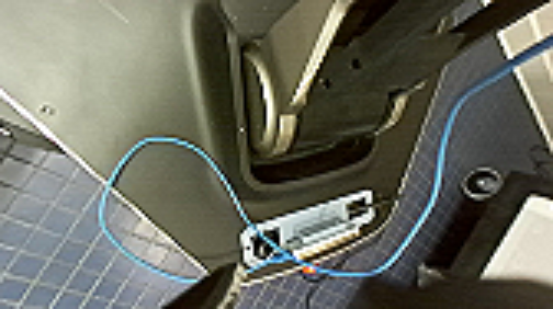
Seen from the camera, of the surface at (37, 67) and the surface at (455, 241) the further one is the surface at (455, 241).
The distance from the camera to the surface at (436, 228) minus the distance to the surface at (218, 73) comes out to 84.7 centimeters.
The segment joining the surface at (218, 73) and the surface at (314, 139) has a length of 12.2 centimeters.
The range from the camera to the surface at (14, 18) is 25.3 centimeters.
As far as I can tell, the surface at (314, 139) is 31.3 centimeters from the camera.
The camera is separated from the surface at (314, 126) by 29.8 centimeters.
